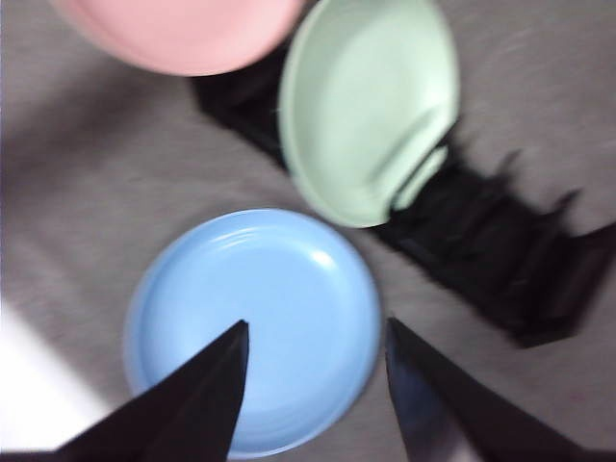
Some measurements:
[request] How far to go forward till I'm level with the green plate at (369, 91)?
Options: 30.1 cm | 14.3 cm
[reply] 30.1 cm
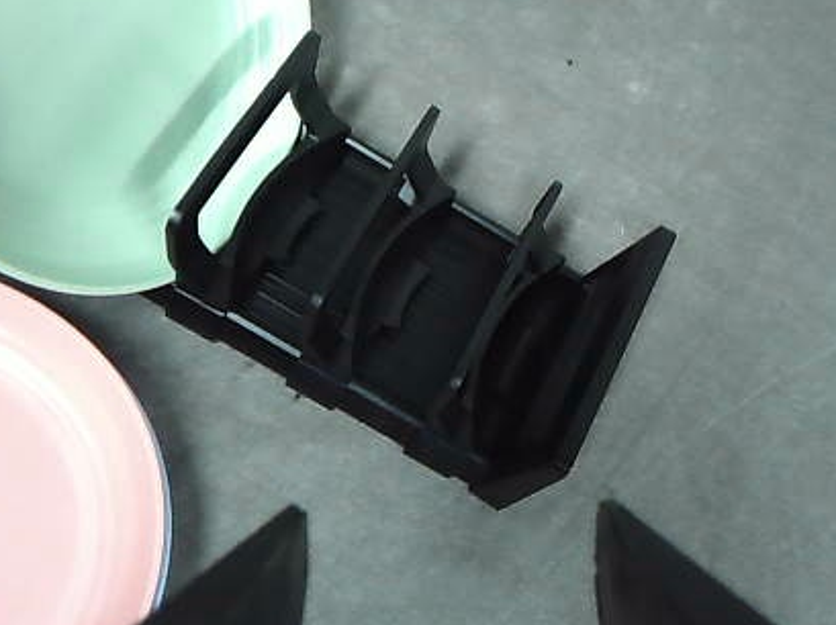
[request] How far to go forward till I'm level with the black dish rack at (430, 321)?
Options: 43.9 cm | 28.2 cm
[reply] 28.2 cm
